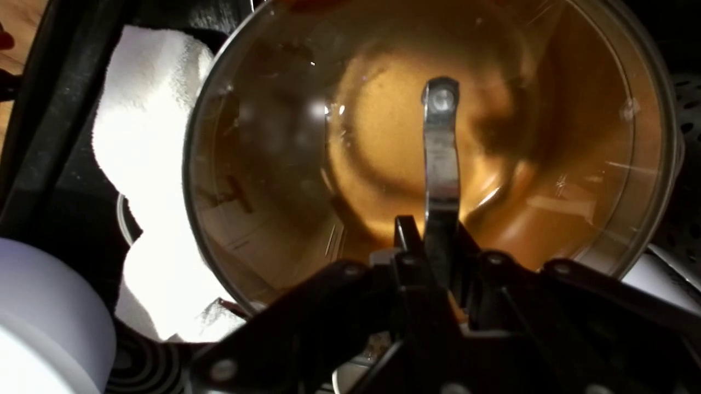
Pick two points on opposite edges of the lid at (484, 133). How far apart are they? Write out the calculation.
Physical size ≈ 20.8 cm
Edges: (186, 158), (669, 119)
Apparent size = √((669 − 186)² + (158 − 119)²) = 485 px
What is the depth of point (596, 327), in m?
0.11
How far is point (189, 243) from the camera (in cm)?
28.7
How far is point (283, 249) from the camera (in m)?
0.24
